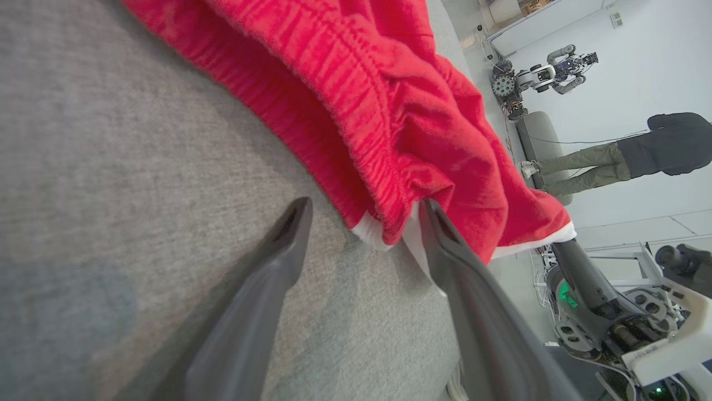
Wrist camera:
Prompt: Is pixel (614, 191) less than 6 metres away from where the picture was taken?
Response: Yes

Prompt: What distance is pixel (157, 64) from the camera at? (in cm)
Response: It's roughly 6.6 centimetres from the lens.

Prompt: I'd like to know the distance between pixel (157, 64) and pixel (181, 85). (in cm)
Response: Estimated: 0.7 centimetres.

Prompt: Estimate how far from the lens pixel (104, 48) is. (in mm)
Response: About 58 millimetres from the camera.

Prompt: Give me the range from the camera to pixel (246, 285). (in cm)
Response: Roughly 6.6 centimetres.

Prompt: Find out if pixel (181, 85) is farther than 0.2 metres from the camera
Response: No

